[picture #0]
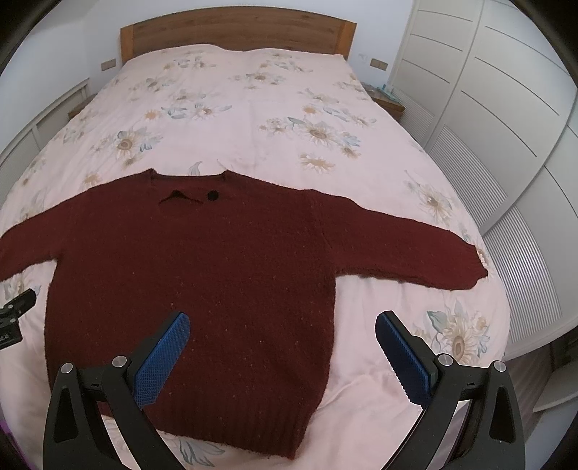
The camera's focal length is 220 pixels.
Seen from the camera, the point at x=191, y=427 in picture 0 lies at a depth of 185 mm.
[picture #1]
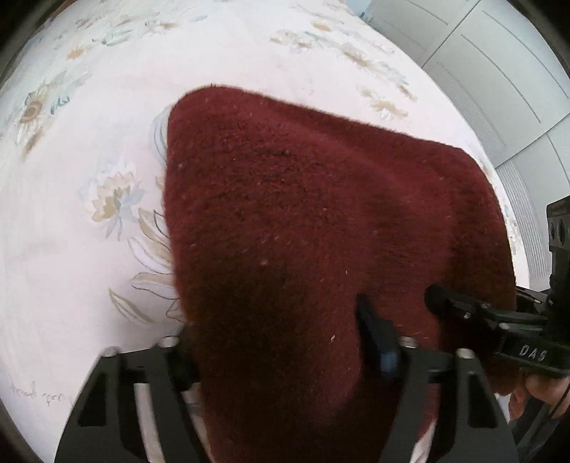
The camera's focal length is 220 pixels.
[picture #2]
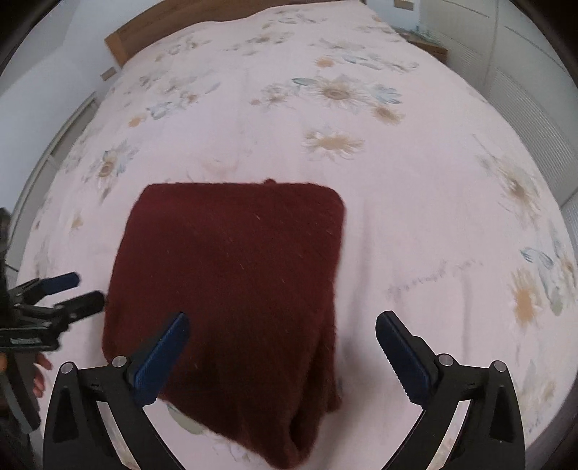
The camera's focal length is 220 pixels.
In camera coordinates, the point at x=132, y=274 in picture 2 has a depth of 195 mm.
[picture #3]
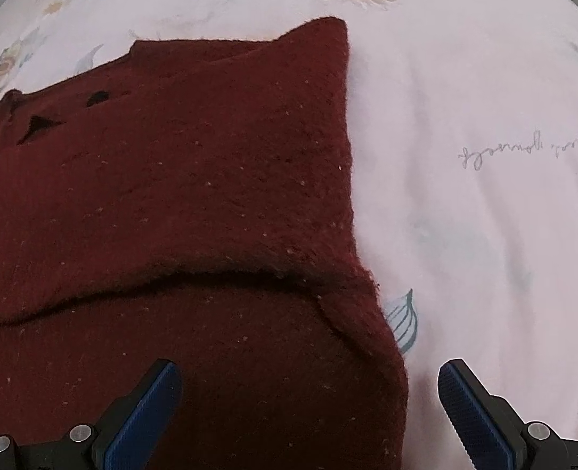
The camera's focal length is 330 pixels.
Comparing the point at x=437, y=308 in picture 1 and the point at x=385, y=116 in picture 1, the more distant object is the point at x=385, y=116 in picture 1.
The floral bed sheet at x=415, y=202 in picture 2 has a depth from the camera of 229 mm.
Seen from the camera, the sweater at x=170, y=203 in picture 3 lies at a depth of 161 mm.
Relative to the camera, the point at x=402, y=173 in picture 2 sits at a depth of 246 mm.
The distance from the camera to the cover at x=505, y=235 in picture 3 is 150 mm.
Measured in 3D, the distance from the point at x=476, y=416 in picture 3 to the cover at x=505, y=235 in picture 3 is 113 mm.
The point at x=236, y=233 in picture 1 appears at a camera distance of 81 mm.
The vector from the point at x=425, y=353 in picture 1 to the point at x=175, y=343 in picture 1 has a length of 98 mm.
